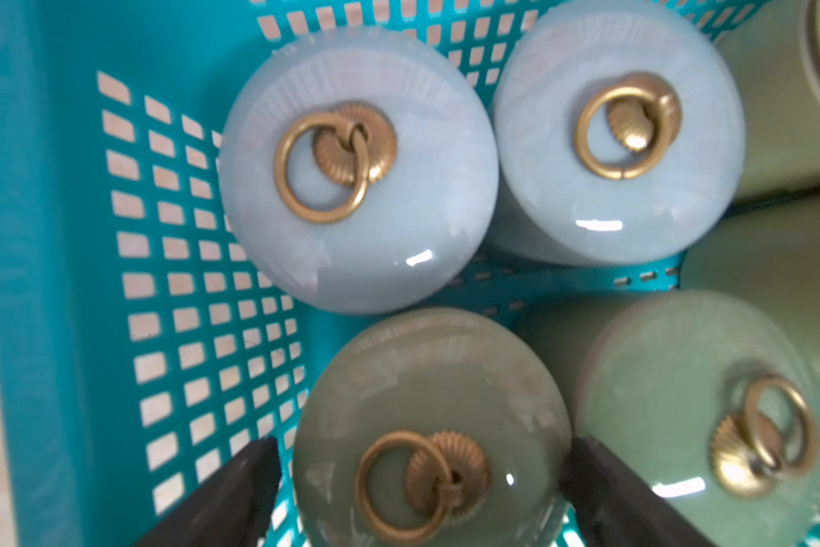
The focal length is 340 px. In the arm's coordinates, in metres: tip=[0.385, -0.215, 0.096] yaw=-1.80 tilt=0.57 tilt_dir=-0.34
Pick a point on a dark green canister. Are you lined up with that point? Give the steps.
Dark green canister: at (428, 438)
Spot straight below the gripper: (419, 457)
Error right in the picture ≈ 0.001 m
Error up in the picture ≈ 0.010 m
Picture right, in the arm's axes = (cos(yaw), sin(yaw)) = (cos(-1.80), sin(-1.80)) = (-0.227, -0.974)
Picture up, in the arm's axes = (-sin(yaw), cos(yaw)) = (0.974, -0.227)
Move = error right · picture right + error up · picture up = 0.001 · (-0.227, -0.974) + 0.010 · (0.974, -0.227) = (0.010, -0.003) m
Goal = tip + move = (0.385, -0.215) + (0.010, -0.003) = (0.395, -0.218) m
Distance to move = √(0.010² + (-0.003)²) = 0.010 m
Lined up (within 0.02 m)? 0.010 < 0.02, so yes
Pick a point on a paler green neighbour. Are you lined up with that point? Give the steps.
Paler green neighbour: at (704, 427)
Spot straight below the gripper: (419, 457)
Error right in the picture ≈ 0.079 m
Error up in the picture ≈ 0.007 m
Picture right, in the arm's axes = (cos(yaw), sin(yaw)) = (cos(-1.80), sin(-1.80)) = (-0.227, -0.974)
Picture up, in the arm's axes = (-sin(yaw), cos(yaw)) = (0.974, -0.227)
Move = error right · picture right + error up · picture up = 0.079 · (-0.227, -0.974) + 0.007 · (0.974, -0.227) = (-0.011, -0.079) m
Goal = tip + move = (0.385, -0.215) + (-0.011, -0.079) = (0.374, -0.294) m
Distance to move = √((-0.011)² + (-0.079)²) = 0.080 m
Lined up (within 0.02 m)? 0.080 ≥ 0.02, so no
